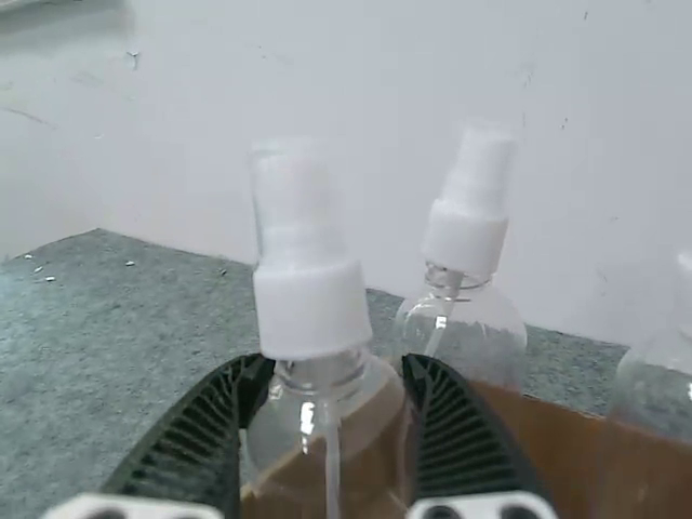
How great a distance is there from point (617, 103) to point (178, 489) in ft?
0.866

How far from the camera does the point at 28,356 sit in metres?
0.325

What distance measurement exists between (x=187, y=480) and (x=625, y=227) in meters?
0.263

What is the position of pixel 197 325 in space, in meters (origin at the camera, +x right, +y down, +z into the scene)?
(-0.114, 0.047, 0.350)

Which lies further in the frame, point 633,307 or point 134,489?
point 633,307

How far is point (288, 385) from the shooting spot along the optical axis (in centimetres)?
11.0

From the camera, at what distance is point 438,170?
0.317m

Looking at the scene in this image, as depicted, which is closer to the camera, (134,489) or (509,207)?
(134,489)

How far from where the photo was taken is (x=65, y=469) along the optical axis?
9.08 inches

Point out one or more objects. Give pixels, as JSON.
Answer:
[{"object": "clear bottle", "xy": [324, 422]}]

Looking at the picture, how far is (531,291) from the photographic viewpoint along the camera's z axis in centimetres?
31.1

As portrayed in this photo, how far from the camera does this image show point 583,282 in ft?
0.957

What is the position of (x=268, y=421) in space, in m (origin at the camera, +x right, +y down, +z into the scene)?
(-0.020, 0.036, 0.110)

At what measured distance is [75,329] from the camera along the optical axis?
35.7 cm

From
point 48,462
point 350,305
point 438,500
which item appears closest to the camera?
point 438,500

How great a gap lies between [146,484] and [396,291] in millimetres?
298

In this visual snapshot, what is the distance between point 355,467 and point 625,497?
110mm

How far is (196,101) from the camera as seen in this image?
1.361 ft
